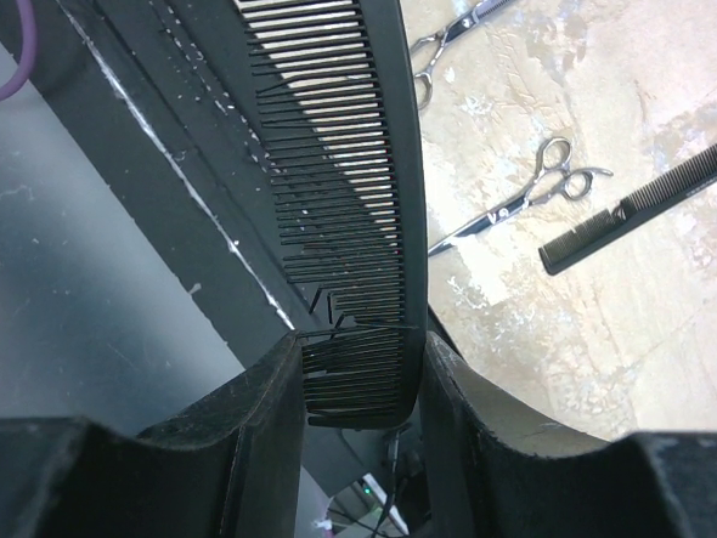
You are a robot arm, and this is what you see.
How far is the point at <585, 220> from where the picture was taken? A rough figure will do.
39 centimeters
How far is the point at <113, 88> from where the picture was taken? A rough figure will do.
34 centimeters
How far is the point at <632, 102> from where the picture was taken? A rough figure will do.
38 centimeters
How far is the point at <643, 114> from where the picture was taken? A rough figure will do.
38 centimeters
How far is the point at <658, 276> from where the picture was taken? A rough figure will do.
41 centimeters
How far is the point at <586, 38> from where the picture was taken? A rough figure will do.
37 centimeters
